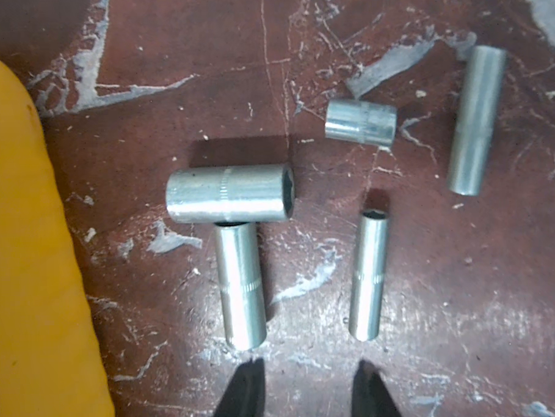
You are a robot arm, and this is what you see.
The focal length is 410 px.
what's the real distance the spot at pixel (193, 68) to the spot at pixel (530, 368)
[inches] about 6.7in
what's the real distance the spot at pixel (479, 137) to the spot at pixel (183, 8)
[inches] about 4.7in
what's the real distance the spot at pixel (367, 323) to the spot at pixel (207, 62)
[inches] about 4.5in
